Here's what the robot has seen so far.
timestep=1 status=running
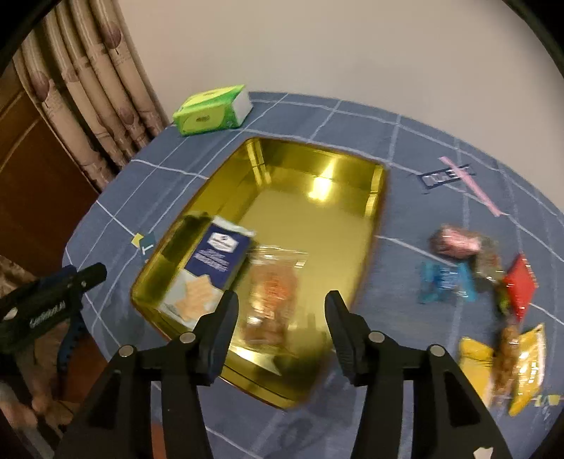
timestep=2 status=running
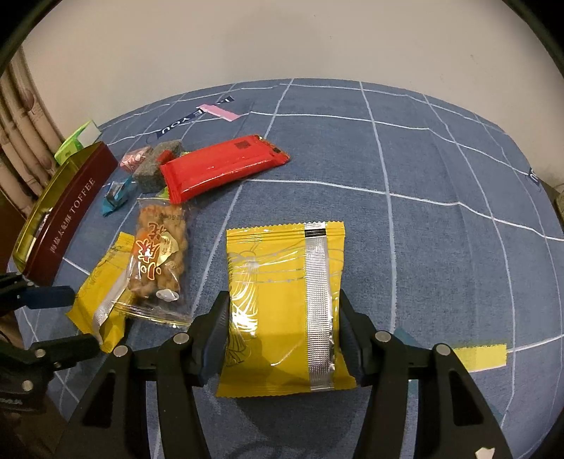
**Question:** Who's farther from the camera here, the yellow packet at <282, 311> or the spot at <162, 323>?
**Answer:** spot at <162, 323>

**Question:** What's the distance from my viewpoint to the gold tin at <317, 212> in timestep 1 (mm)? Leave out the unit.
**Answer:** 235

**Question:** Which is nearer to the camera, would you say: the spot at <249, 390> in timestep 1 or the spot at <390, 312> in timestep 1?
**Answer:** spot at <249, 390> in timestep 1

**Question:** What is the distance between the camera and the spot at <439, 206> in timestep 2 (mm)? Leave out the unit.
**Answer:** 148

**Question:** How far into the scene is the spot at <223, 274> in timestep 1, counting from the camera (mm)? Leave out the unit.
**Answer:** 195

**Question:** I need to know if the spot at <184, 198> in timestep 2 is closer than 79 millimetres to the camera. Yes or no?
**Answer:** no

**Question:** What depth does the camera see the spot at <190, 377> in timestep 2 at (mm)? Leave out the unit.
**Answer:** 61

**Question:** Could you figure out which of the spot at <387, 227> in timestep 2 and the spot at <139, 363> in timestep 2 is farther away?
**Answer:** spot at <387, 227> in timestep 2

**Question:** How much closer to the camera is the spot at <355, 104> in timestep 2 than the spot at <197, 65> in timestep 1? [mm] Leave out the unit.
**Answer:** 194

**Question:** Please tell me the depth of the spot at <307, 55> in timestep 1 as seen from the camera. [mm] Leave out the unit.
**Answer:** 323

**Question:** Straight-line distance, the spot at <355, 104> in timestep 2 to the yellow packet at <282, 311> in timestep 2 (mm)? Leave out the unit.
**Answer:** 288

